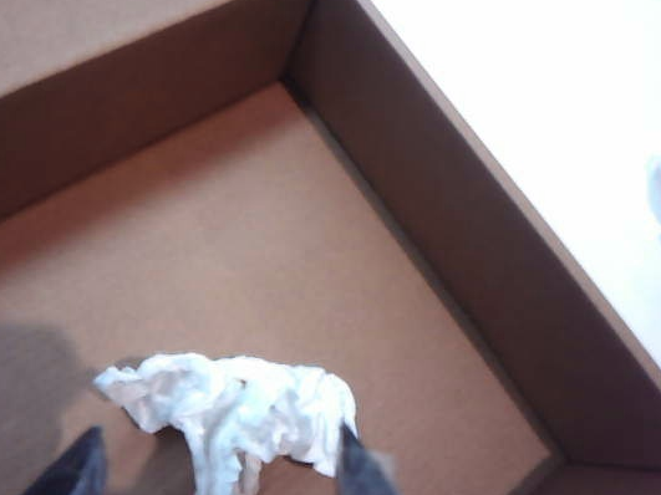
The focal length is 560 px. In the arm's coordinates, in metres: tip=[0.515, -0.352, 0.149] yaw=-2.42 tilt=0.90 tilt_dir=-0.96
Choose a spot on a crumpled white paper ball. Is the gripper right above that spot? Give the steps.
Crumpled white paper ball: pixel (233, 409)
Where the gripper would land: (206, 449)
Error right in the image ≈ 0.007 m
Error up in the image ≈ 0.010 m
Image right, in the arm's axes = (cos(yaw), sin(yaw)) = (cos(-2.42), sin(-2.42)) = (-0.751, -0.661)
Image up, in the arm's axes = (-sin(yaw), cos(yaw)) = (0.661, -0.751)
Move = error right · image right + error up · image up = 0.007 · (-0.751, -0.661) + 0.010 · (0.661, -0.751) = (0.001, -0.012) m
Goal = tip + move = (0.515, -0.352) + (0.001, -0.012) = (0.516, -0.364) m
Distance to move = √(0.001² + (-0.012)²) = 0.012 m
Lined up (within 0.02 m)? 0.012 < 0.02, so yes
